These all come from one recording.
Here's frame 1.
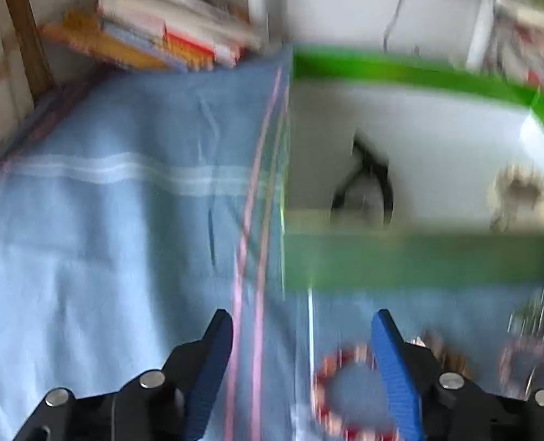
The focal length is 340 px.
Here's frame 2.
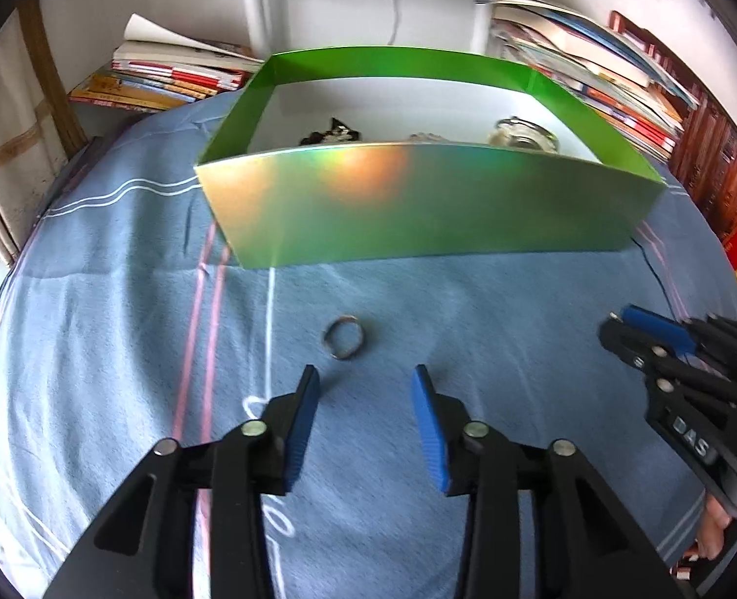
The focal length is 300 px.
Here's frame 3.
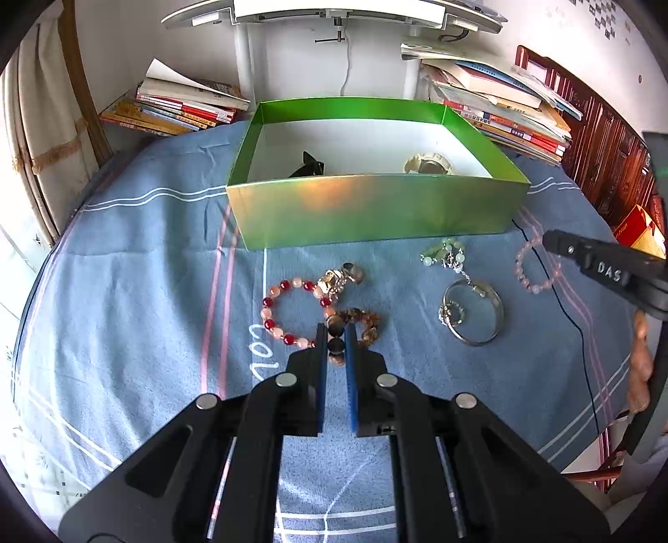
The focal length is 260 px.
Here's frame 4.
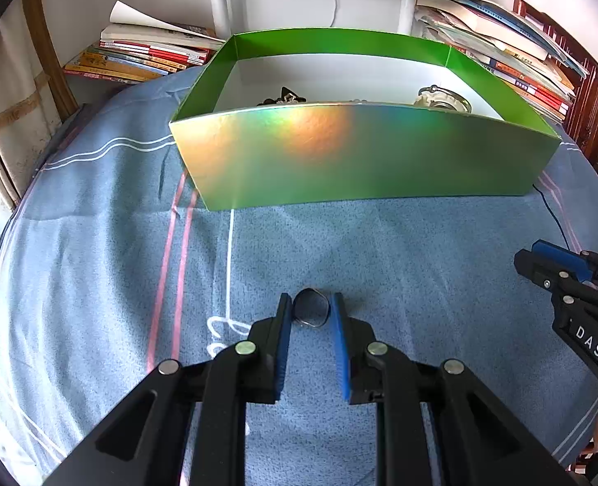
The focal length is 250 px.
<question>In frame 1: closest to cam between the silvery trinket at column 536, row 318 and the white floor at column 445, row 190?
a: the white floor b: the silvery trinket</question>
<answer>b</answer>
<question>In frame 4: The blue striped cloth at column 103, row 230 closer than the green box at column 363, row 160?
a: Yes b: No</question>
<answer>b</answer>
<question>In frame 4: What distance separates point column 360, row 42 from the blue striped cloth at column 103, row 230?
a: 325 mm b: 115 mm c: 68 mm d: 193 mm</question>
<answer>a</answer>
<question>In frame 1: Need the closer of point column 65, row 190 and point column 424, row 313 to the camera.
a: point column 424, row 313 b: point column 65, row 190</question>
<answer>a</answer>
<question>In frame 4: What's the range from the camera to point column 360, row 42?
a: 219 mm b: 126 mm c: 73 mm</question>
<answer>a</answer>
